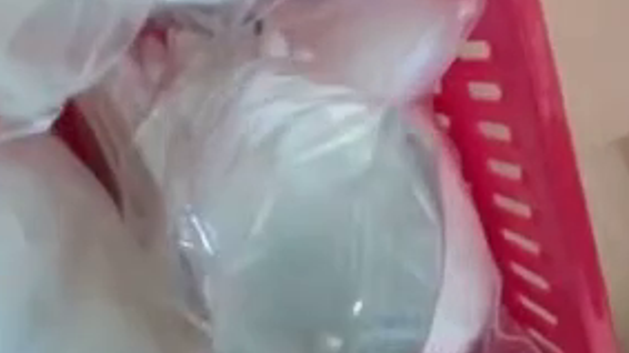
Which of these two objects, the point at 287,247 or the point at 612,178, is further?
the point at 612,178

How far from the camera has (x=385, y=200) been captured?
0.274 ft

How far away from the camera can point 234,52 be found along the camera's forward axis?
97 millimetres

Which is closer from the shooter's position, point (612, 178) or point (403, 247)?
point (403, 247)

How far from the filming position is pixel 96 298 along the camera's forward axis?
0.10 meters

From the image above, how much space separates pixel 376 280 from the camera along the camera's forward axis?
0.08 m

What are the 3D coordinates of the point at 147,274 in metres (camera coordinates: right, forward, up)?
(-0.025, 0.103, -0.014)

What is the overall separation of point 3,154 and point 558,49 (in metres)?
0.12

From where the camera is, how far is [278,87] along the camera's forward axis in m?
0.09

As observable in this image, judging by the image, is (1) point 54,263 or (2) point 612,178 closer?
(1) point 54,263

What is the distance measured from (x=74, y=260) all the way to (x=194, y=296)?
0.02 metres

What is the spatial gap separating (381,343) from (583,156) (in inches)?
4.18

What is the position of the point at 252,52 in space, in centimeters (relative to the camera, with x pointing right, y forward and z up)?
(-0.8, 9.6, 1.6)

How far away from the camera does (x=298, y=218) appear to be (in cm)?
8.2

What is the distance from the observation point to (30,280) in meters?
0.10

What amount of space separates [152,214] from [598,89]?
0.367 feet

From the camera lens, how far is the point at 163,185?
0.322ft
